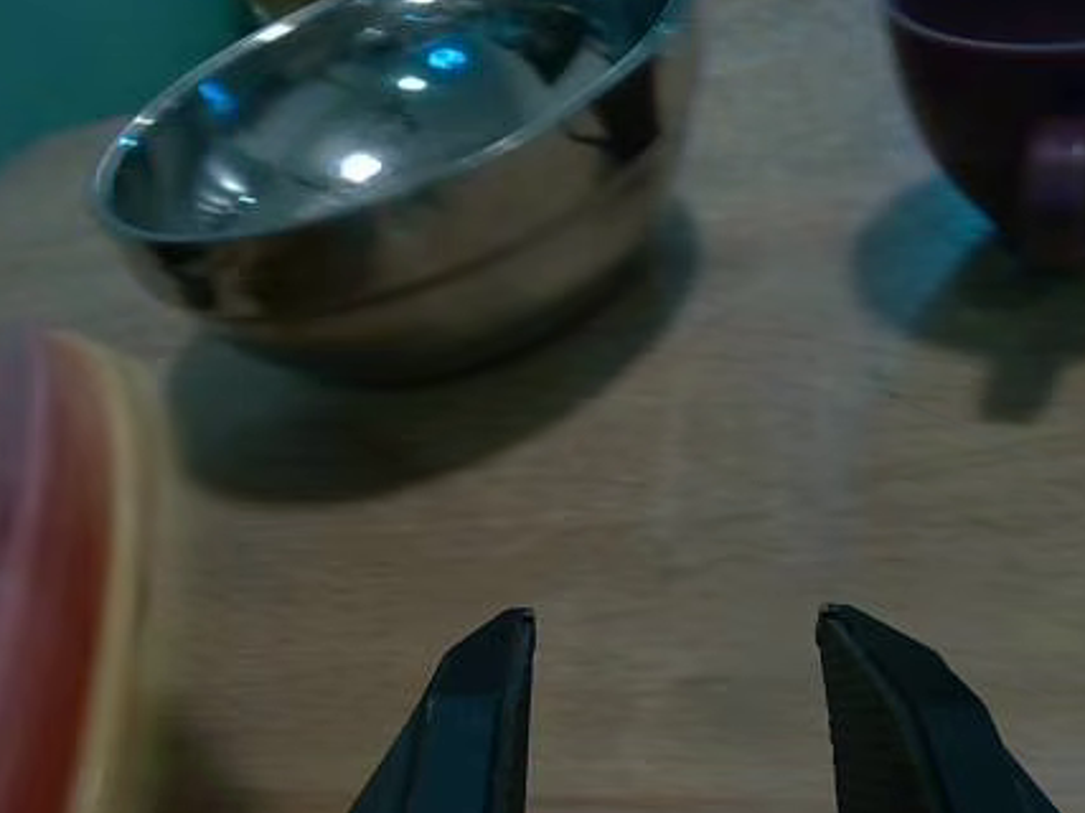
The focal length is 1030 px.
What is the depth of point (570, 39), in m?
0.317
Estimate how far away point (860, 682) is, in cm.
11.4
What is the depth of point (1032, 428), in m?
0.218
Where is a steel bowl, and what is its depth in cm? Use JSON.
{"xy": [402, 138], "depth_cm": 33.9}
